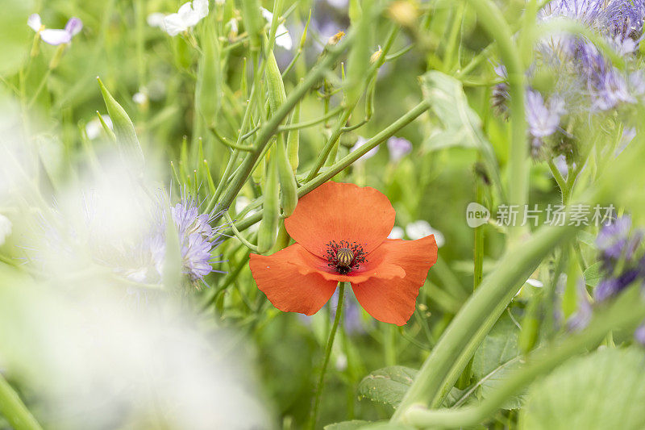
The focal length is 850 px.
Prompt: Who is nearer to the camera, the green plant stalk at 347,160 or the slender green seed pod at 209,78?
Response: slender green seed pod

Prompt: Which of these two is further from the camera: the poppy petal at 354,276, the green leaf at 456,120?
Response: poppy petal

Prompt: Okay, and how long is the orange poppy flower at 345,255, in meters? A rough figure will do. Number only.
Response: 0.07

